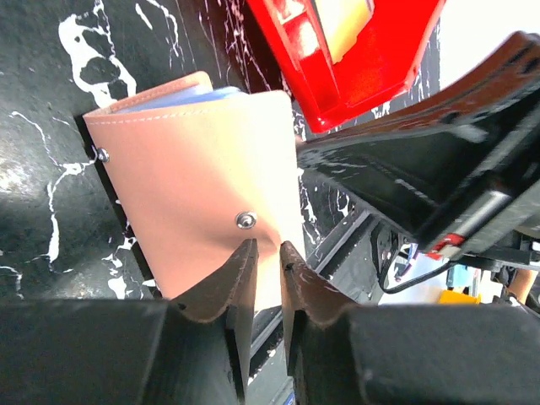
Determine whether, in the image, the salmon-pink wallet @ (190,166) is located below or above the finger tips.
above
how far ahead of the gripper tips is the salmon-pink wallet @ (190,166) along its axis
~17 mm
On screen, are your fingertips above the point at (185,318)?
yes
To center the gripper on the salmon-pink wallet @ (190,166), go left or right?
left
